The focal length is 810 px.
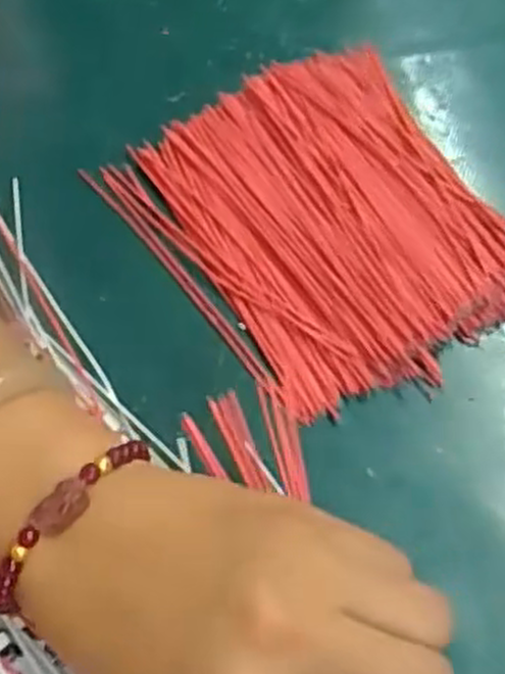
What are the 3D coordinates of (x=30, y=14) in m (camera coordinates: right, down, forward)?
(-0.128, -0.185, 0.460)

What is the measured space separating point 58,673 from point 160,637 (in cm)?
8.1

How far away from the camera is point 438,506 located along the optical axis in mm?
299

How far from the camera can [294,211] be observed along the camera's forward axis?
33.6 centimetres

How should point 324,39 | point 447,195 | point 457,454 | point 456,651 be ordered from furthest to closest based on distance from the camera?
point 324,39
point 447,195
point 457,454
point 456,651

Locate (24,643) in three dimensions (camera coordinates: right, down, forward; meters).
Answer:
(-0.076, 0.102, 0.270)

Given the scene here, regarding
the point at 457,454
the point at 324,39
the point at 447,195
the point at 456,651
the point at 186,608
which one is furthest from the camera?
the point at 324,39

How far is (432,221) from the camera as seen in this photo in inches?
13.14

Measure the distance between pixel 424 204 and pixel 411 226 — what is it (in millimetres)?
12

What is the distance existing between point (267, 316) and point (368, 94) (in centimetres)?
11.7

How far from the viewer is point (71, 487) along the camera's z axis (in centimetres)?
23.4

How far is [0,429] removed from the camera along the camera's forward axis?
24.0 centimetres

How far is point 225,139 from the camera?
1.166 feet

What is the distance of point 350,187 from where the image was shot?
1.114 ft

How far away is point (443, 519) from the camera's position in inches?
11.67

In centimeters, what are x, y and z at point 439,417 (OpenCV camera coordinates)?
(7.1, 3.0, 31.4)

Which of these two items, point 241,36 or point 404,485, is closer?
point 404,485

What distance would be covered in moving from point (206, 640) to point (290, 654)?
21 millimetres

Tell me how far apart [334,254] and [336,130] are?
0.200 feet

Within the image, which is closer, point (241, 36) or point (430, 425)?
point (430, 425)

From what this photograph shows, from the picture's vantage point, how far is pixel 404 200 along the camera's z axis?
33.7cm

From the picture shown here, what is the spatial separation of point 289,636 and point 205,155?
0.219m

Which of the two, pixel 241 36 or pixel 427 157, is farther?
pixel 241 36
